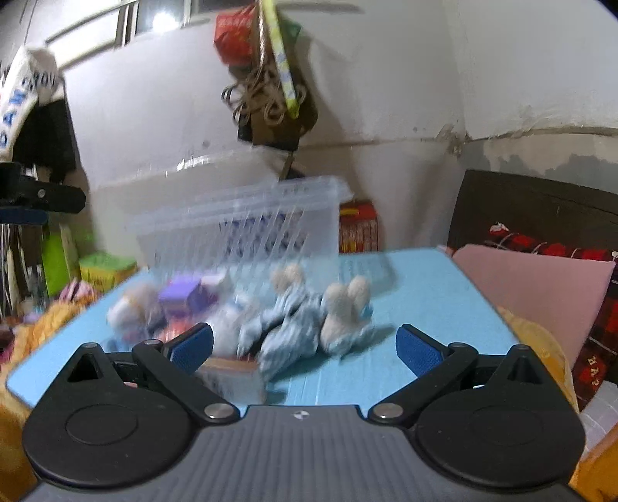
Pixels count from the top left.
**What's the z-distance of the point at pixel column 305, row 324 from the camera in inches? Tell me briefly.**
Looks like 9.0 in.

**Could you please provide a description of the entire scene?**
A light blue tabletop carries a cluster of small items, including a purple box and a grey, soft-looking object, with a translucent basket behind them. Several things hang against the worn, pale wall at the back, and a pink surface and a red-and-black checked fabric are visible on the right. The black jaws of a gripper, with blue pads, occupy the foreground.

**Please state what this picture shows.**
The picture shows a dark gripper in front of a light blue table that holds a pile of assorted small items and a translucent plastic basket.

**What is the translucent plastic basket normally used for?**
Storing and carrying items

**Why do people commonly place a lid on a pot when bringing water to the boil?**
A lid traps heat, so the water boils sooner.

